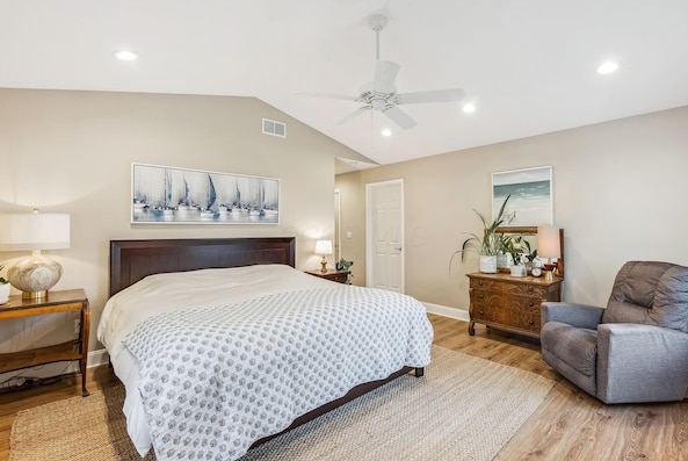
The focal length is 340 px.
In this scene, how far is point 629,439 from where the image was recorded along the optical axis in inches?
81.1

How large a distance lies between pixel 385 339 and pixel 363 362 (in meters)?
0.26

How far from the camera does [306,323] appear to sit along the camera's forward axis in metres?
2.21

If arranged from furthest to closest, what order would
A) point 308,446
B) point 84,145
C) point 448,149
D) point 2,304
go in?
point 448,149 → point 84,145 → point 2,304 → point 308,446

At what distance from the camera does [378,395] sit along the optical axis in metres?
2.67

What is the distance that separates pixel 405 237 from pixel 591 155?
2725 mm

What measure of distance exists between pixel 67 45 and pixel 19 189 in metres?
1.39

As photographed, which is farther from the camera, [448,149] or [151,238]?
[448,149]

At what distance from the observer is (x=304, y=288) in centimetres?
311

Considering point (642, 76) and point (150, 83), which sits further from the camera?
point (150, 83)

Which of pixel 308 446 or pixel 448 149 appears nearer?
pixel 308 446

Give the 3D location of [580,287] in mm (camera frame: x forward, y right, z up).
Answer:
(3745, 2647, -638)

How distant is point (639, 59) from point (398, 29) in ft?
6.19

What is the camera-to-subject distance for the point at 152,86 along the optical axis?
3.40 metres

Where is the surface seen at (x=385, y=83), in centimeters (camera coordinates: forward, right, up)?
(239, 29, 102)

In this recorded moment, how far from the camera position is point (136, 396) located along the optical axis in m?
1.71

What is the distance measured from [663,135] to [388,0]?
9.78 feet

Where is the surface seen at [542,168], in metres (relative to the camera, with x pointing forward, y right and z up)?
(4.02, 2.36, 0.73)

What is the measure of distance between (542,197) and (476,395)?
100 inches

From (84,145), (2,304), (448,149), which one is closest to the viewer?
(2,304)

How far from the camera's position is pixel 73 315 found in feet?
10.5

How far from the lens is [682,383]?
241 centimetres

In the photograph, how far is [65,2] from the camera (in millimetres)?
1994
